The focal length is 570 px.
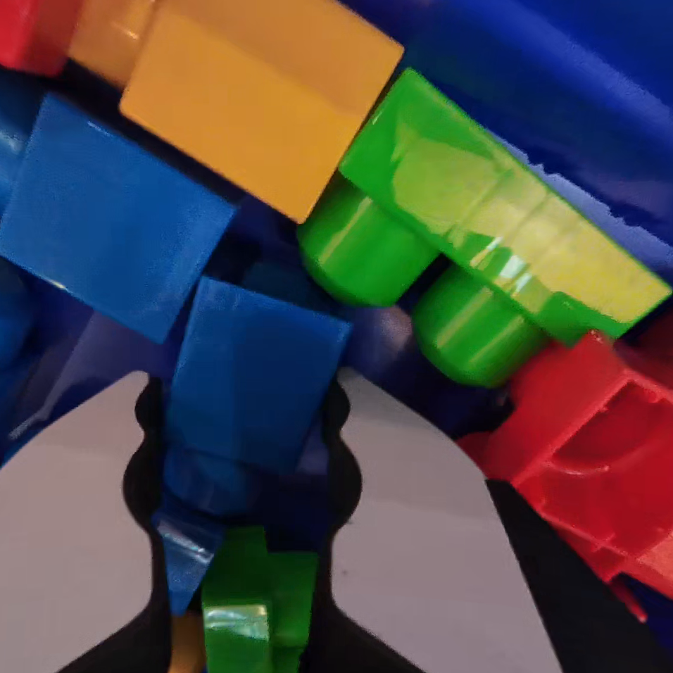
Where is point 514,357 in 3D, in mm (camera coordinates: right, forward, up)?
(35, 128, -7)

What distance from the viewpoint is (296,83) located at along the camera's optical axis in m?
0.101

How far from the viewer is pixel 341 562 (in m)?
0.075

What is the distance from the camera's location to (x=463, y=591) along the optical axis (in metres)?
0.073

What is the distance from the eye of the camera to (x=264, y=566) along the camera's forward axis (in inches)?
5.83

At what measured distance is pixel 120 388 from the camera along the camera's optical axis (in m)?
0.109

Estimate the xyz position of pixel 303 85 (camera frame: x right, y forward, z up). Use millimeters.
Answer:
(-8, 101, 40)

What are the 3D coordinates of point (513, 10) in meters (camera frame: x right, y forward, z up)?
(0.020, 0.084, 0.040)

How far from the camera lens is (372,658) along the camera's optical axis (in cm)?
6.3

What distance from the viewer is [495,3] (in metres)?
0.084

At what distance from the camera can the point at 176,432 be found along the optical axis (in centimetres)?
11.7

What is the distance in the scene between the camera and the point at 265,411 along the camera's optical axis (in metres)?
0.118
